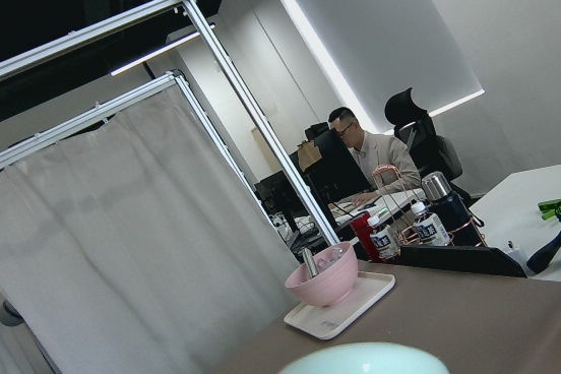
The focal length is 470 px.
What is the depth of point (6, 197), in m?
1.665
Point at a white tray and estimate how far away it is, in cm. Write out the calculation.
Position in the image: (323, 322)
Edges: (300, 329), (394, 279)
Size in pixels = sqrt((394 - 300)^2 + (329 - 279)^2) = 106 px
Actual size ≈ 25.6 cm
Distance = focal length * actual size / size in pixels = 470 * 25.6 / 106 = 113.5 cm
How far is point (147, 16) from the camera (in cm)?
132.3
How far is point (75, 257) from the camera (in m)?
1.701
